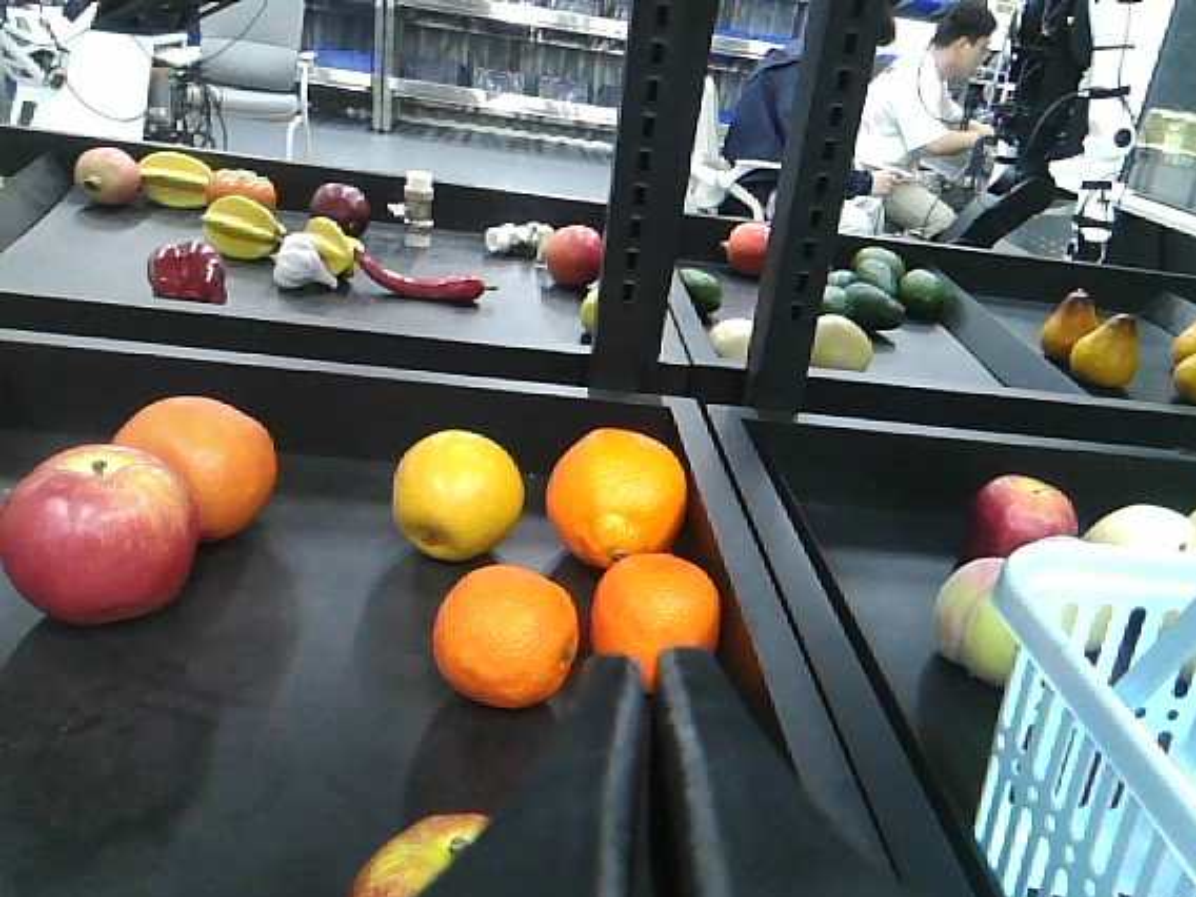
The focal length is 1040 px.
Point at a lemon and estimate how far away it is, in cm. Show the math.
Location: (455, 483)
Opposite edges: (410, 448), (502, 540)
Span in the image = √((502 - 410)² + (540 - 448)²) = 130 px
Actual span ≈ 8.3 cm
Depth = focal length · actual span / span in the image = 1040 · 8.3 / 130 = 66.4 cm
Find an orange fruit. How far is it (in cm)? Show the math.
Location: (222, 451)
Opposite edges: (159, 400), (258, 510)
Span in the image = √((258 - 159)² + (510 - 400)²) = 148 px
Actual span ≈ 8.8 cm
Depth = focal length · actual span / span in the image = 1040 · 8.8 / 148 = 61.8 cm
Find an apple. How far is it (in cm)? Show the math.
Location: (100, 527)
Opposite edges: (100, 445), (100, 622)
Span in the image = 622 - 445 = 177 px
Actual span ≈ 9.5 cm
Depth = focal length · actual span / span in the image = 1040 · 9.5 / 177 = 55.8 cm
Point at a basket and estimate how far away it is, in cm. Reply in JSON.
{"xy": [1163, 826], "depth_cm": 32.0}
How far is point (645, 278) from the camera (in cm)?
80.2
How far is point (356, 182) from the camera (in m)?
1.47
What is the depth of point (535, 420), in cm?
80.7
